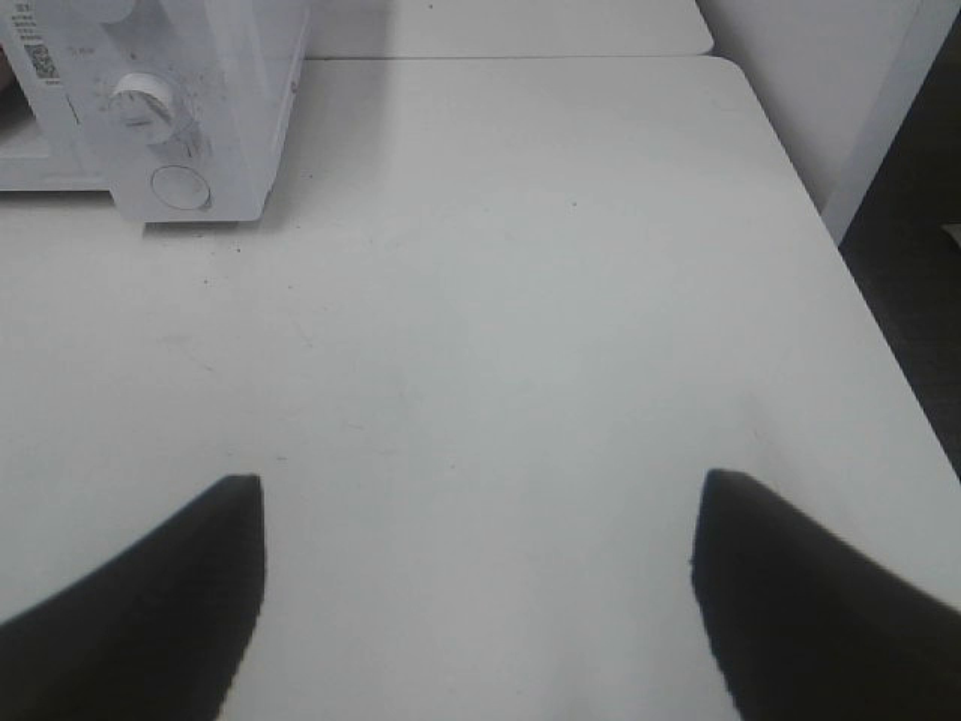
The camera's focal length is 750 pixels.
<question>Suppose a robot drags the white round knob a little to the left. Relative to the image, is that away from the centre or toward the centre?</question>
<answer>away from the centre</answer>
<question>To shove the white round knob toward the middle of the image, which side of it do you press on, left or right?</question>
<answer>left</answer>
